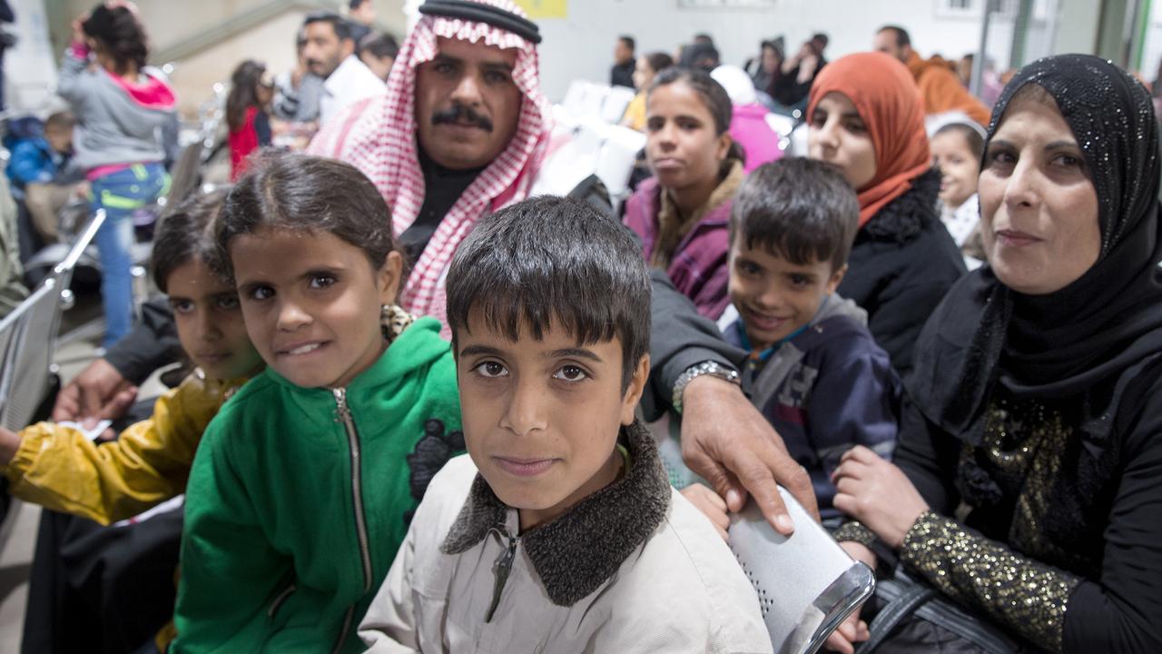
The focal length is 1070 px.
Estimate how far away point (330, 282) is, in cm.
109.9
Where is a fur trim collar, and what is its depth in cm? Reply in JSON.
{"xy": [580, 527], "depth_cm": 89.0}
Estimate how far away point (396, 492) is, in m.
1.132
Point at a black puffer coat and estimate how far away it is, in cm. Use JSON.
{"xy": [903, 269], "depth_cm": 155.5}
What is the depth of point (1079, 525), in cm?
108.8
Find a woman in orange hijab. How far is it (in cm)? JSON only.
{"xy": [887, 193], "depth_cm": 167.9}
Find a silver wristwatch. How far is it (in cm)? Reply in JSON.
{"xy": [700, 372], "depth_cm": 115.0}
